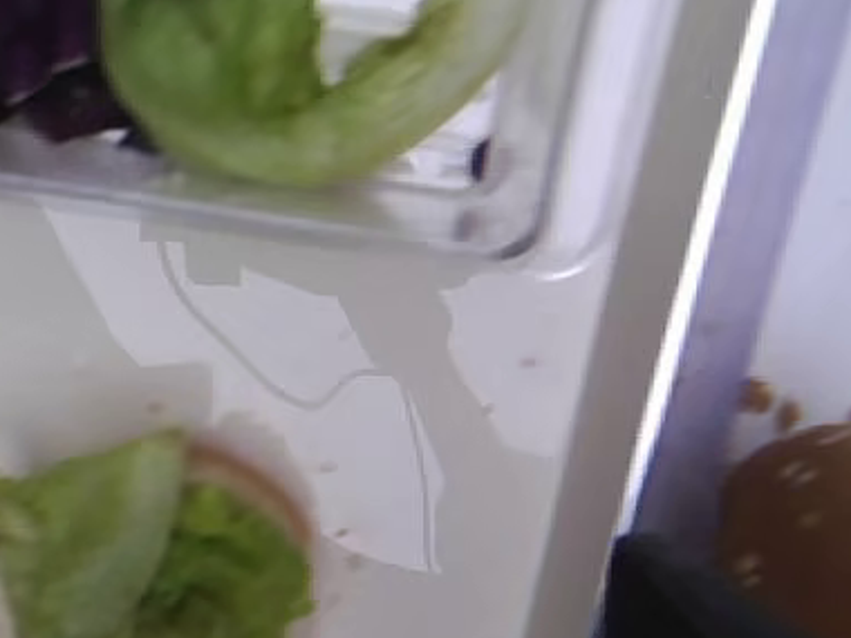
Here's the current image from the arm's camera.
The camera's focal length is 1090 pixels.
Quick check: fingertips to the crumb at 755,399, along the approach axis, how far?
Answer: 12.9 centimeters along the approach axis.
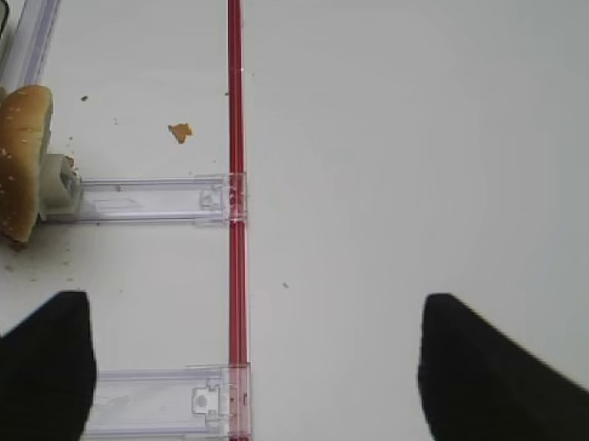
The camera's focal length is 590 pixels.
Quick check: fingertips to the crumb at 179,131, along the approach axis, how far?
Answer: 32.5 centimeters along the approach axis.
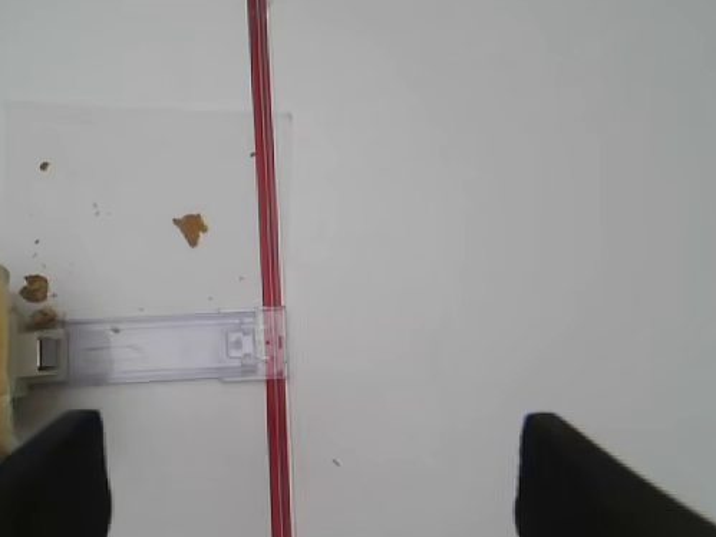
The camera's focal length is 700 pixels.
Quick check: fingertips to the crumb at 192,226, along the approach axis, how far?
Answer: 26.2 centimeters along the approach axis.
